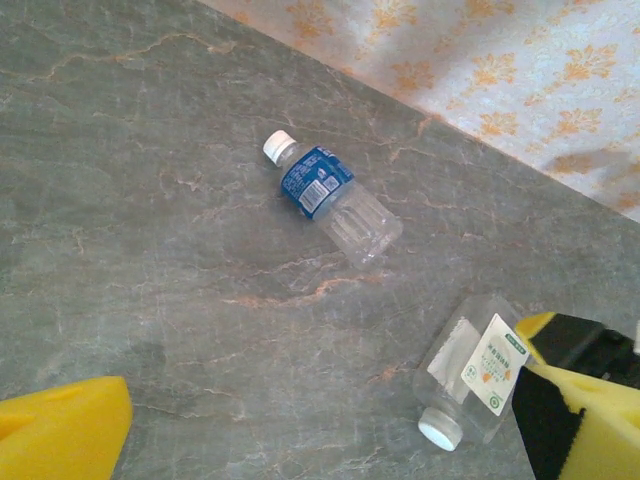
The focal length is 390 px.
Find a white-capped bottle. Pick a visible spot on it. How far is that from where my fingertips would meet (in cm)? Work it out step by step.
Where the fingertips would meet: pixel (320, 386), depth ≈ 9.4 cm
White-capped bottle: pixel (318, 184), depth ≈ 36.9 cm
Ahead = object depth - fingertip depth = 36.9 - 9.4 = 27.5 cm
Right of the fingertips ≈ 0.2 cm
Down from the fingertips ≈ -8.7 cm
Distance = √(ahead² + right² + down²) = √(27.5² + 0.2² + (-8.7)²) = 28.8 cm
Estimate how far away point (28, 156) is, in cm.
33.3
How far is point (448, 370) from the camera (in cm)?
41.4
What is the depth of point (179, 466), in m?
0.317
